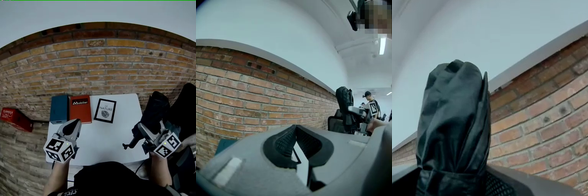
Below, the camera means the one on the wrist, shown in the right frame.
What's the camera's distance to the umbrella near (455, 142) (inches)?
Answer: 2.7 inches
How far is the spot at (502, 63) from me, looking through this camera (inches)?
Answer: 16.9 inches
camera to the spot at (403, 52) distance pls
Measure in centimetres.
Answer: 129.4 centimetres
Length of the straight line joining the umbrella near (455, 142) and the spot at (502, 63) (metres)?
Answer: 0.410 metres
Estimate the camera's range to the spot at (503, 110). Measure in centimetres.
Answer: 50.8 centimetres
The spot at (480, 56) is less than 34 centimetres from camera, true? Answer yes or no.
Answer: no
